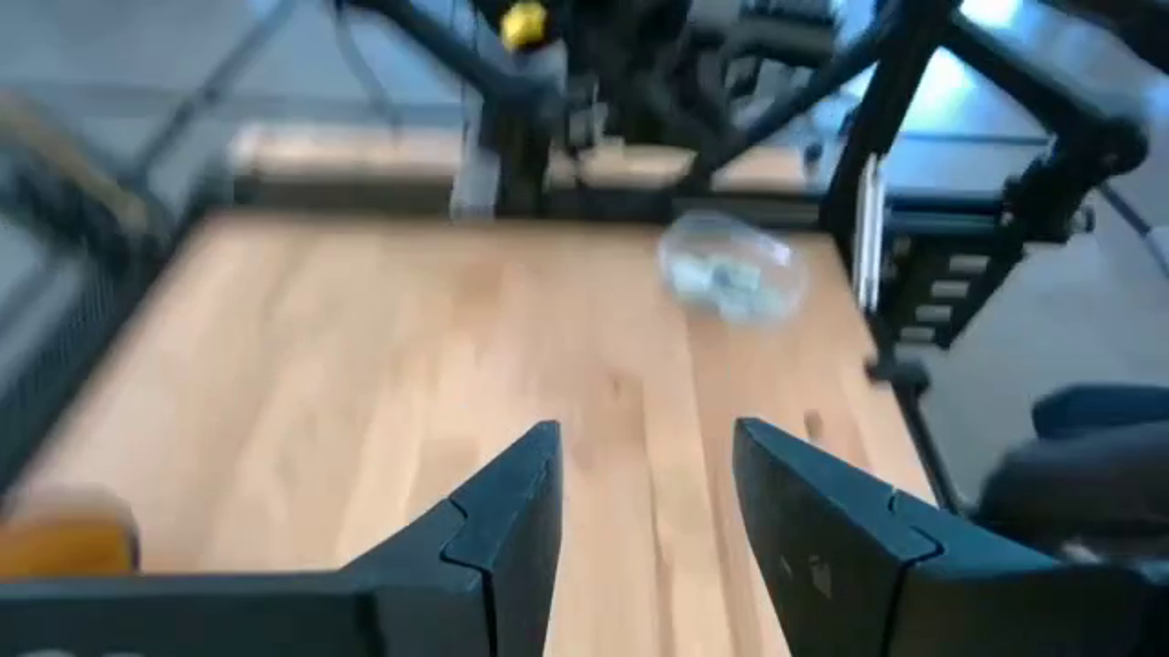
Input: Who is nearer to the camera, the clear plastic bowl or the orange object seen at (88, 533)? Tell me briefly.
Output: The orange object is closer to the camera.
